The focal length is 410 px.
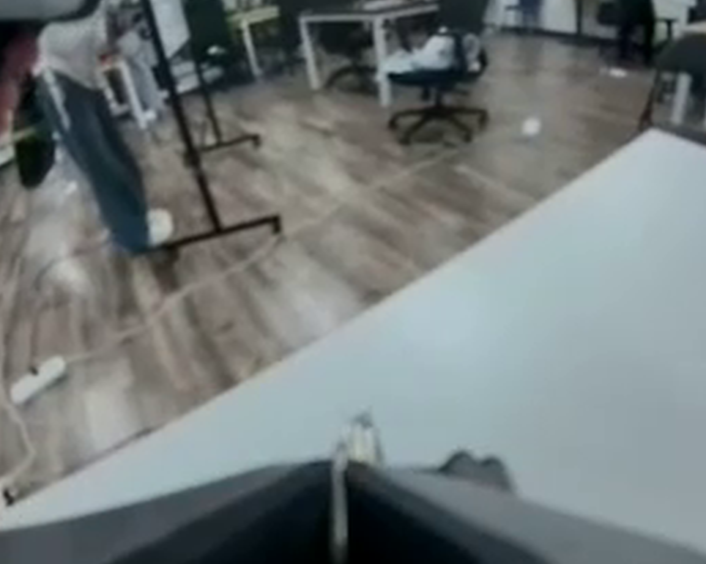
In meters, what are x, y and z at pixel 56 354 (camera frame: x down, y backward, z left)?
(0.302, -1.398, 1.179)

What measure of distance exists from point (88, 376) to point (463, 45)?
94.43 inches

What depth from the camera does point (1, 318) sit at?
5.266 ft

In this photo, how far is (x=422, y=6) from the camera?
2.650 m

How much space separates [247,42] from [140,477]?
17.761ft

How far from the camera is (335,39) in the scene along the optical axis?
11.657 feet

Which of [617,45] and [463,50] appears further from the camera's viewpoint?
[617,45]

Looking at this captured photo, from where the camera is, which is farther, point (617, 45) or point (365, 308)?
point (617, 45)

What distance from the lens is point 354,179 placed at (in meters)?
2.203

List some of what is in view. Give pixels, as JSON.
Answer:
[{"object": "thin metal clip", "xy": [340, 507]}]

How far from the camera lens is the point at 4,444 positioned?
1083 mm

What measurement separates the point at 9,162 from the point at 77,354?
13.188ft

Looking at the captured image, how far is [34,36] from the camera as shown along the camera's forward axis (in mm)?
115

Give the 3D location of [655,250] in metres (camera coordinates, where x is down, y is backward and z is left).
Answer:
(-0.027, -0.339, -0.288)

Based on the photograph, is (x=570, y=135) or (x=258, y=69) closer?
(x=570, y=135)

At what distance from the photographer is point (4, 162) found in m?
3.678

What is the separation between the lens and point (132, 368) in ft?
4.340

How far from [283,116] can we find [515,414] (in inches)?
134.64
